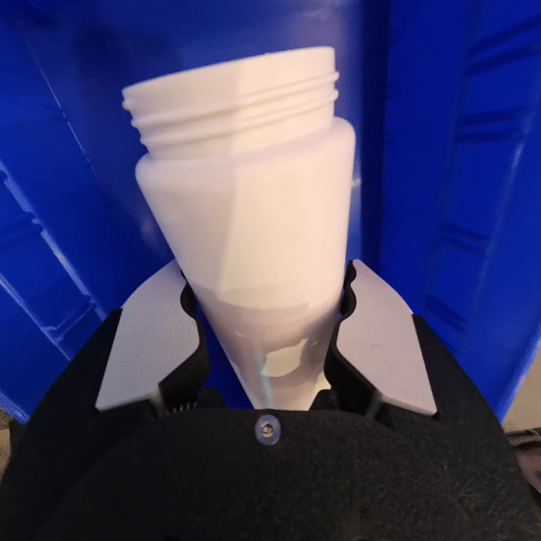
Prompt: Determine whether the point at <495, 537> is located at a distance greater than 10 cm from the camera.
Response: no

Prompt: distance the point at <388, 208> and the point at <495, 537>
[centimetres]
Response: 15.3 cm or so.

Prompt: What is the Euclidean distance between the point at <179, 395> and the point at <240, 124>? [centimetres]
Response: Looks like 7.6 cm.

